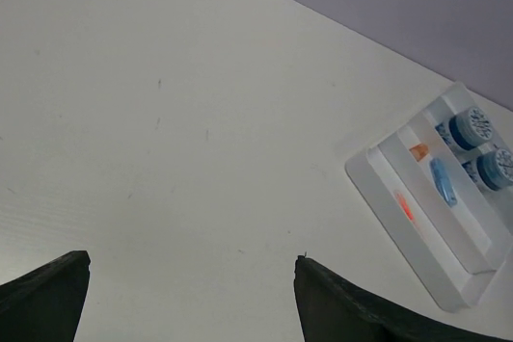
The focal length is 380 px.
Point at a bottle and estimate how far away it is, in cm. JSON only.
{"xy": [469, 129], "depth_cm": 59.5}
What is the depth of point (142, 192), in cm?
42.0
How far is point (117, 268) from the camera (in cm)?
38.4
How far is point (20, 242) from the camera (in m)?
0.355
